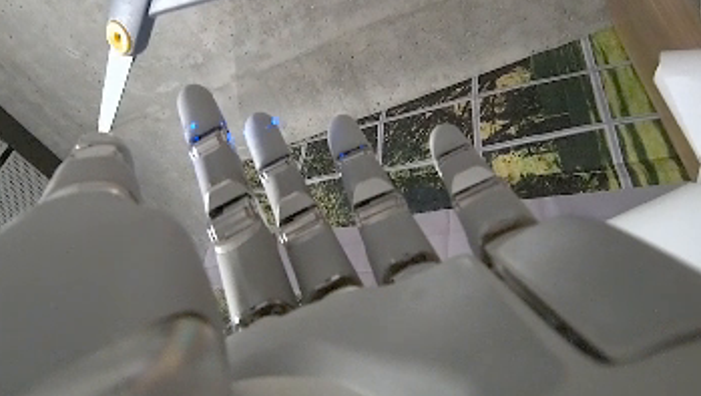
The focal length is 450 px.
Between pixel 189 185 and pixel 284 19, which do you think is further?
pixel 189 185

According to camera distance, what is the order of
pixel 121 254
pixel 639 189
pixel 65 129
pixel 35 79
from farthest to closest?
pixel 65 129
pixel 35 79
pixel 639 189
pixel 121 254

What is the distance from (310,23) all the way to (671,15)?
2.024 ft

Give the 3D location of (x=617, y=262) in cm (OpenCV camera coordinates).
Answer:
(3.7, 0.8, 7.0)

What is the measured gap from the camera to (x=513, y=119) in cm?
88.6

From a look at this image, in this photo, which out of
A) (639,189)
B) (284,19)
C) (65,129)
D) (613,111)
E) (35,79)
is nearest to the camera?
(639,189)

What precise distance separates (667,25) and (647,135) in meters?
0.175

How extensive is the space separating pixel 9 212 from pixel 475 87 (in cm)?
131.2

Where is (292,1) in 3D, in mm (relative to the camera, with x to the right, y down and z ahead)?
(-128, -388, 931)

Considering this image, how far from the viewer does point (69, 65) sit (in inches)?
42.55

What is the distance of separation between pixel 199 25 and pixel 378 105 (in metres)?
0.458

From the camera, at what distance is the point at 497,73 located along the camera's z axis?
97.6 centimetres

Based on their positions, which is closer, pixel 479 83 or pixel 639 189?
pixel 639 189

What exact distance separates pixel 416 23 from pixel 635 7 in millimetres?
371

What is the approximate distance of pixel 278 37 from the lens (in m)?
0.998

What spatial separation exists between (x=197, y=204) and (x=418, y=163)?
2.902 feet

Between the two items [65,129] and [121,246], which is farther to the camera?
[65,129]

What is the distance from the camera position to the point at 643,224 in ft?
1.720

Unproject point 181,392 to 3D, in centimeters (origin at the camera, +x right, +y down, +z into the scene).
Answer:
(-2.0, 2.1, 5.0)

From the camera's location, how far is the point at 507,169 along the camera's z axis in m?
0.827

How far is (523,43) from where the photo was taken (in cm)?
98.9

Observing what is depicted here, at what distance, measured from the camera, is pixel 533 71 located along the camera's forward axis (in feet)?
3.076

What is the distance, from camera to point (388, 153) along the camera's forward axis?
96.9cm
